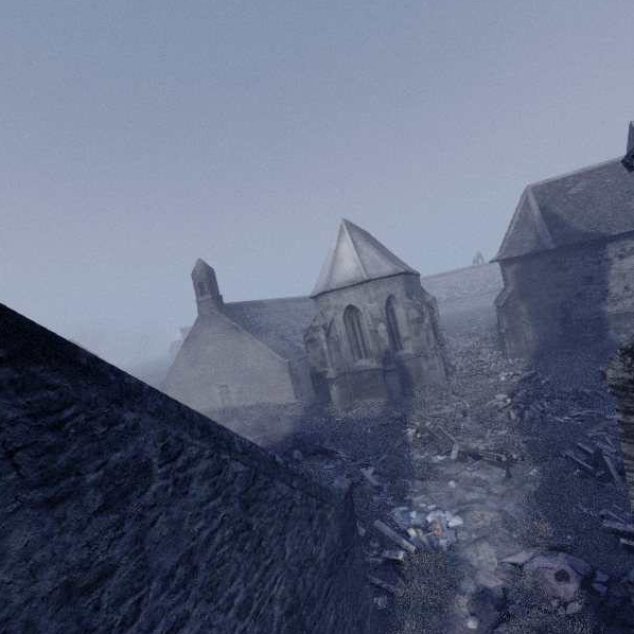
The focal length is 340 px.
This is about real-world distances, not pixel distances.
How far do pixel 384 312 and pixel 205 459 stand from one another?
59.2ft

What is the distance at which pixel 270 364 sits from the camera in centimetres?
2691

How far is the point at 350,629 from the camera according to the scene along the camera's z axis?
5.06m

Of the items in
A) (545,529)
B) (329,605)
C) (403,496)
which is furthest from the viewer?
(403,496)

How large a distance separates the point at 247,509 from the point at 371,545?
19.4 feet

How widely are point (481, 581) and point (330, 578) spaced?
4.40 meters

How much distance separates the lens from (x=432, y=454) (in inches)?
505

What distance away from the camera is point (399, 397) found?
19.3 m

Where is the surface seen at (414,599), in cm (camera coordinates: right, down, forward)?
(201, 586, 702)

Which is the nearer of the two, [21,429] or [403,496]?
[21,429]

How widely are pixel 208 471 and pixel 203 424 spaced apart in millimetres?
451

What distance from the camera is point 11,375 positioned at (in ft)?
7.16

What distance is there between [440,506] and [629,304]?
61.1 feet

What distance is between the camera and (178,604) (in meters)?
2.84

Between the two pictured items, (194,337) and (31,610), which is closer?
(31,610)

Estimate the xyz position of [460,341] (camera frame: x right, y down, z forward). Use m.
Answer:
(15.11, 2.67, 35.56)

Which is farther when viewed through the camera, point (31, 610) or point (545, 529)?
point (545, 529)

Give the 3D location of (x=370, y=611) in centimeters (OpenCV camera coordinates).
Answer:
(89, 490, 564)

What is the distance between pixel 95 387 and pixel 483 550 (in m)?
9.13

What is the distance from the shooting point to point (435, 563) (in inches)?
299

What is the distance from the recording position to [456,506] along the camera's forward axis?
980 cm

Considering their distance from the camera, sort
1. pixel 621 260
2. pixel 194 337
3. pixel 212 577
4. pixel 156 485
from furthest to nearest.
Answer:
pixel 194 337, pixel 621 260, pixel 212 577, pixel 156 485

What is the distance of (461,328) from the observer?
46.2 metres
